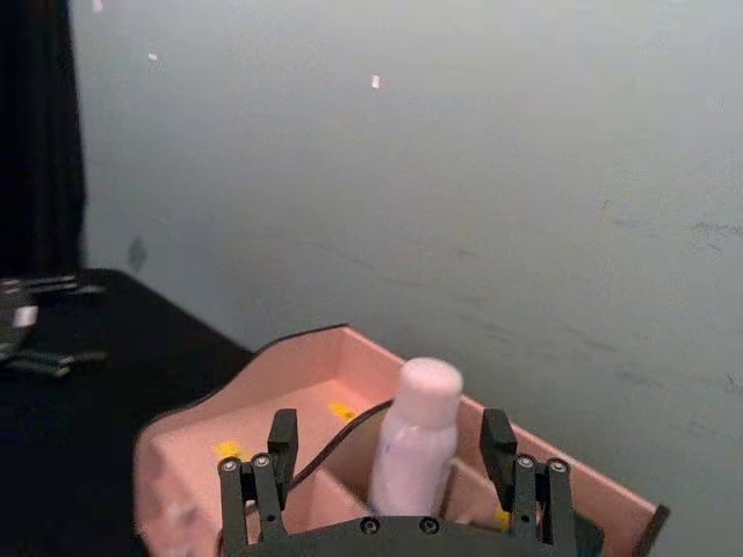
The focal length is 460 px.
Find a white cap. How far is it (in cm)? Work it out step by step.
Location: (426, 400)
Edge pixels: (421, 426), (435, 359)
Apparent size = sqrt((435 - 421)**2 + (426 - 359)**2) = 68 px
True size ~ 3.7 cm
Depth = focal length * true size / apparent size = 460 * 3.7 / 68 = 25.0 cm
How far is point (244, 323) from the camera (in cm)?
65.1
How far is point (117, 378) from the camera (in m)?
0.529
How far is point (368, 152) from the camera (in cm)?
46.7
